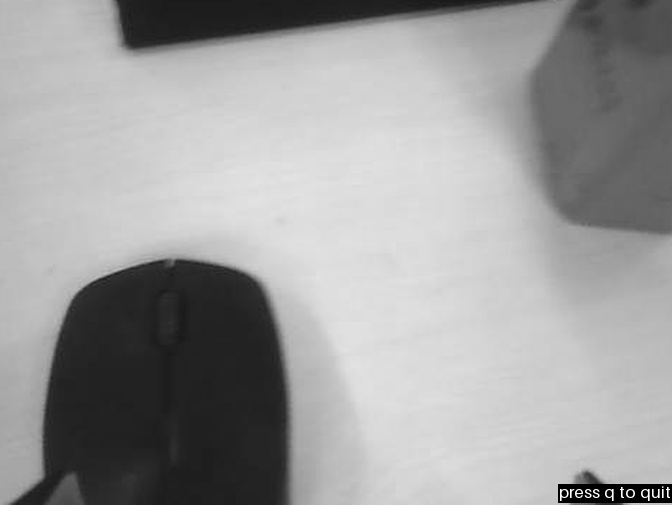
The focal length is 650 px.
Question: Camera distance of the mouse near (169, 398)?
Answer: Close to 169 mm.

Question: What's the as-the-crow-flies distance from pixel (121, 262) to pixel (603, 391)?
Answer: I'd say 169 mm.

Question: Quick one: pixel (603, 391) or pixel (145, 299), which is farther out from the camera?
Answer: Pixel (603, 391), I'd say.

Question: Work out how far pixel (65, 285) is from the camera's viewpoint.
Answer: 212 mm.

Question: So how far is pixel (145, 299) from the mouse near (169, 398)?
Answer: I get 33 mm.

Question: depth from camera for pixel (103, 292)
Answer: Around 194 mm.

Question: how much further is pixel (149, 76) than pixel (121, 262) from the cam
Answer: It's 34 mm farther away.

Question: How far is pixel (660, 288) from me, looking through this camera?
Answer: That's 244 mm.

